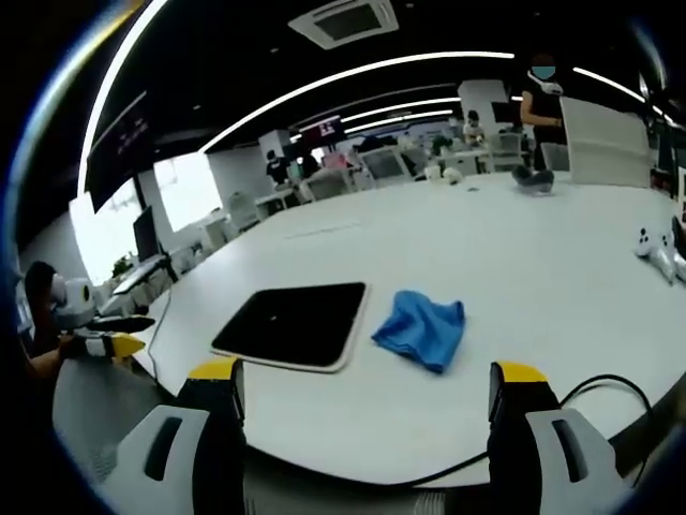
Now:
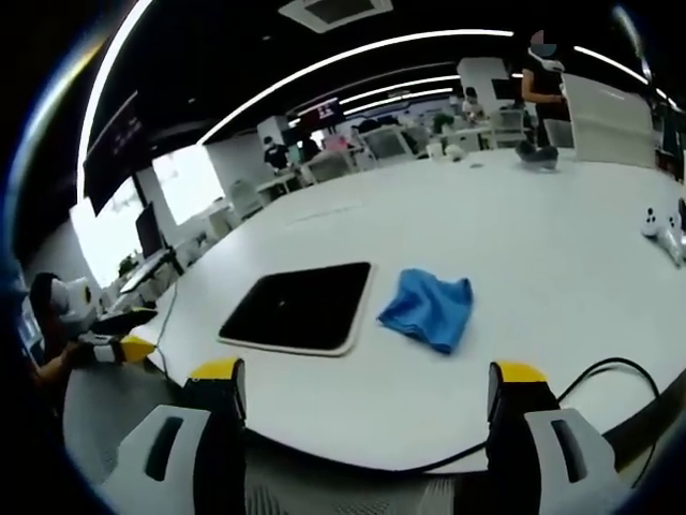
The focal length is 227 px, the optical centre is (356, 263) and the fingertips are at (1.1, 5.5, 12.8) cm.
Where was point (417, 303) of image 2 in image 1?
[411, 324]
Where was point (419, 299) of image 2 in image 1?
[413, 320]
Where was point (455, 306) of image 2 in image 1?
[448, 327]
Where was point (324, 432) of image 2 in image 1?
[318, 446]
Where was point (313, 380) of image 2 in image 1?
[307, 395]
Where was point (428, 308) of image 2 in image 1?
[421, 329]
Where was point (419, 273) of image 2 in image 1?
[413, 294]
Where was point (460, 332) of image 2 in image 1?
[453, 352]
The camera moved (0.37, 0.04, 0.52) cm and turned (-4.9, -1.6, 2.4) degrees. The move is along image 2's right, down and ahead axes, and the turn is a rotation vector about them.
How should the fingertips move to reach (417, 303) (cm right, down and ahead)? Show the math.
Match in image 1: (411, 324)
Lens distortion: small
Corrected for the turn = (411, 324) rotated by (4.9, 1.6, -2.4) degrees = (419, 302)
Shift in x = 419 − 417 = 2 px, too small to triangulate
Estimated depth ≈ 21.3 cm
Right of the camera ≈ 6.0 cm
Down from the camera ≈ 3.9 cm
Offset = (right, down, depth) − fingertips = (6.0, 3.9, 21.3) − (1.1, 5.5, 12.8) = (4.9, -1.6, 8.5) cm
If I closed now, would that point be between the fingertips? no
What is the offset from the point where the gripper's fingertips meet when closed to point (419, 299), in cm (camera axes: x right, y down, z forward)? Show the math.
Match in image 1: (413, 320)
Lens distortion: small
Corrected for the turn = (413, 320) rotated by (4.9, 1.6, -2.4) degrees = (421, 298)
Shift in x = 421 − 419 = 2 px, too small to triangulate
Estimated depth ≈ 21.5 cm
Right of the camera ≈ 6.2 cm
Down from the camera ≈ 3.6 cm
Offset = (right, down, depth) − fingertips = (6.2, 3.6, 21.5) − (1.1, 5.5, 12.8) = (5.1, -1.9, 8.7) cm
If I closed now, would that point be between the fingertips? no
